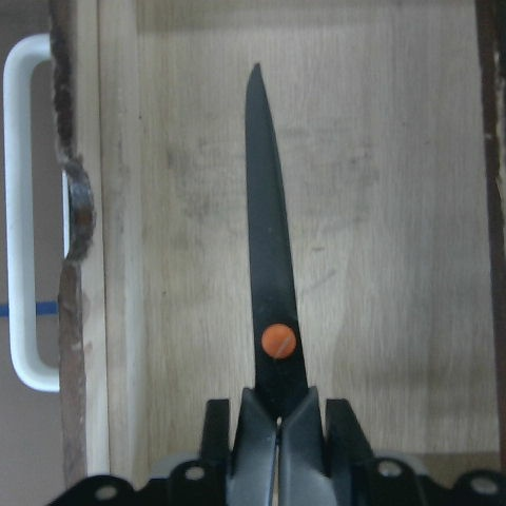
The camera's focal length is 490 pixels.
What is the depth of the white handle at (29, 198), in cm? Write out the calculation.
Real size: about 16.5 cm
Endpoints: (25, 38), (34, 388)
Size in pixels = sqrt((34 - 25)^2 + (388 - 38)^2) = 350 px
Distance from the camera = focal length * real size / size in pixels = 490 * 16.5 / 350 = 23.1 cm
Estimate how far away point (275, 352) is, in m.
0.14
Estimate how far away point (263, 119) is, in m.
0.15
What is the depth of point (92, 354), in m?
0.21
